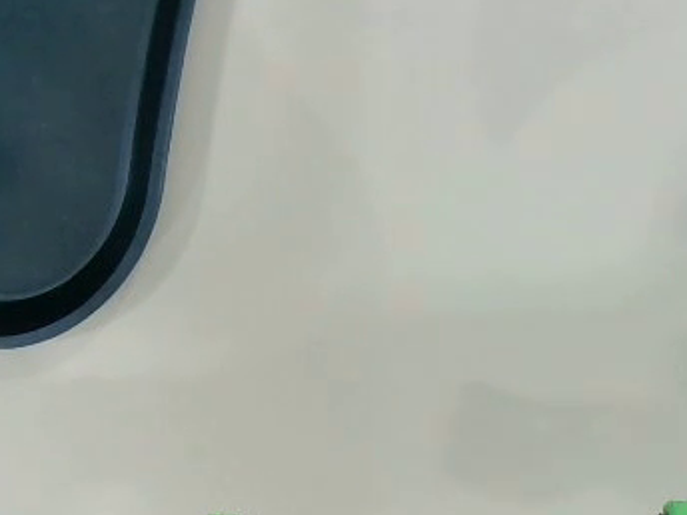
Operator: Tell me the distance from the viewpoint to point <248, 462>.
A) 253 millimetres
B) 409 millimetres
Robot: A
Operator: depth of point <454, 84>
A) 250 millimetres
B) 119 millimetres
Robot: A
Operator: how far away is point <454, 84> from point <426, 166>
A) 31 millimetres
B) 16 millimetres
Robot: A
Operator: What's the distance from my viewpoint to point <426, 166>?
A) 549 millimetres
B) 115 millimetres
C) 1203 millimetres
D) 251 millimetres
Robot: D
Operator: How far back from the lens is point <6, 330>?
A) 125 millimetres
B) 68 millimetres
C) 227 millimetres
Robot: C
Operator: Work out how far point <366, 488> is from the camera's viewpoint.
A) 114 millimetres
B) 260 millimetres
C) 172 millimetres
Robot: B
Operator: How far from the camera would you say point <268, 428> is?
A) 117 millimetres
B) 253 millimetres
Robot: B
